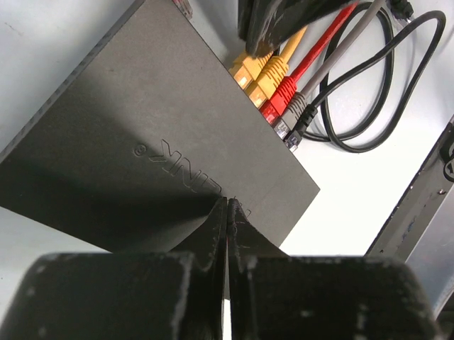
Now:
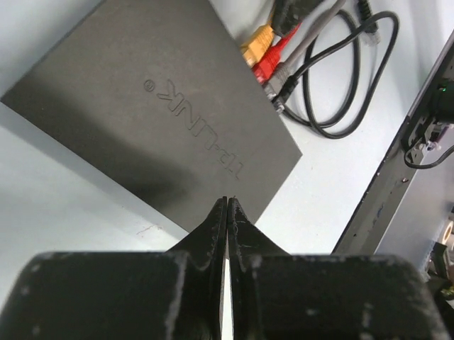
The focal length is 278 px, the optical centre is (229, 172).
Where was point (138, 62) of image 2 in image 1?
[126, 128]
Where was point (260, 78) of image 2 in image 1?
[271, 116]
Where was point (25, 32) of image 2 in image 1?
[5, 102]
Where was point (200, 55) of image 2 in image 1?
[198, 107]
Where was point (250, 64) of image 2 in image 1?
[258, 105]
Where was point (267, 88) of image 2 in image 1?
[279, 125]
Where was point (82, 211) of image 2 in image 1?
hidden
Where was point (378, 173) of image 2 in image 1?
[411, 187]
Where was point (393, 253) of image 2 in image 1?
[425, 264]
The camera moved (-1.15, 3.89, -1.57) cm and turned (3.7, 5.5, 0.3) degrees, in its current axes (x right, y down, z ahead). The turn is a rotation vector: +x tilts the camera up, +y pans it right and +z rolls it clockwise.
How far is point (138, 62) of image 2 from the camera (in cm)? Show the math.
Same point in image 1: (126, 128)
Lens distortion: small
With the camera's turn undone = (126, 128) rotated by (-3.7, -5.5, -0.3) degrees = (95, 145)
Parallax in y = 145 - 62 = 83 px
Pixels from centre = 145 - 172 = -27 px
Depth = (focal length · move down - pixels from centre · move ahead) / parallax = (278 · 3.89 - (-27) · (-1.57)) / 83 = (1081.42 - 42.39) / 83 = 1039.03 / 83 = 12.5 cm
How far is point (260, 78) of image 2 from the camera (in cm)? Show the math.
Same point in image 1: (271, 116)
Lens distortion: small
With the camera's turn undone = (271, 116) rotated by (-3.7, -5.5, -0.3) degrees = (243, 135)
Parallax in y = 135 - 78 = 57 px
Pixels from centre = 135 - 172 = -37 px
Depth = (focal length · move down - pixels from centre · move ahead) / parallax = (278 · 3.89 - (-37) · (-1.57)) / 57 = (1081.42 - 58.09) / 57 = 1023.33 / 57 = 18.0 cm
